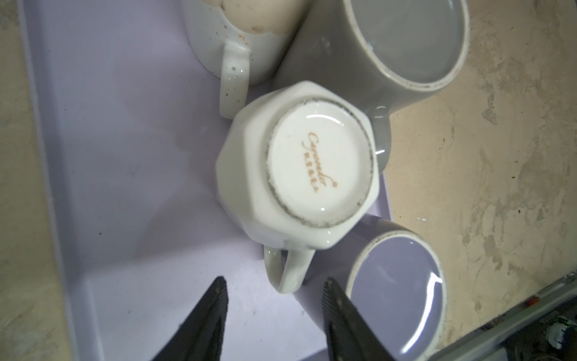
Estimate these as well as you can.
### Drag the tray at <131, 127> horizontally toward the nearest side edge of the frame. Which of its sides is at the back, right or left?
right

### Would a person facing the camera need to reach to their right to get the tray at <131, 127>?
yes

